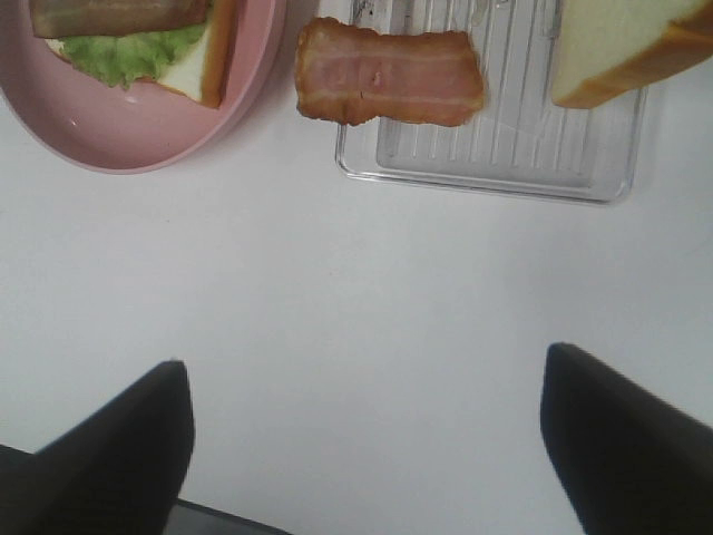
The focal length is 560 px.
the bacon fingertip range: 8 inches
